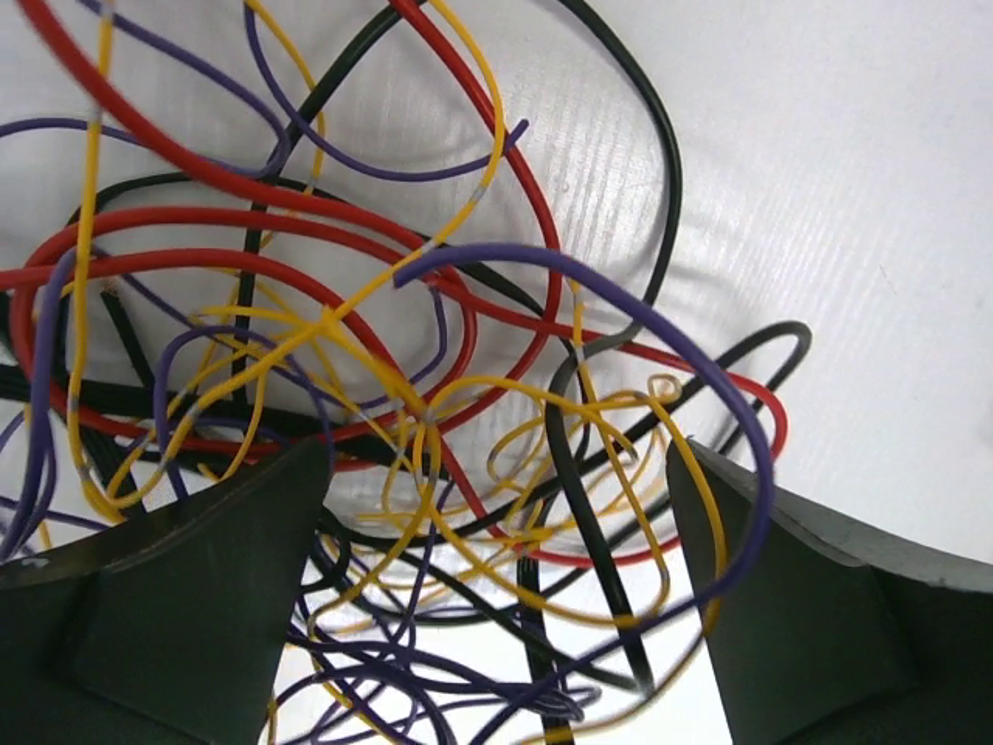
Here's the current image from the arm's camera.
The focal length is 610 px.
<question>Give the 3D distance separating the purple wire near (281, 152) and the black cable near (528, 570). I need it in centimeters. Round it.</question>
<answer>13 cm</answer>
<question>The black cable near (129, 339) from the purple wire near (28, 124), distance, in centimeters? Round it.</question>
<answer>5 cm</answer>
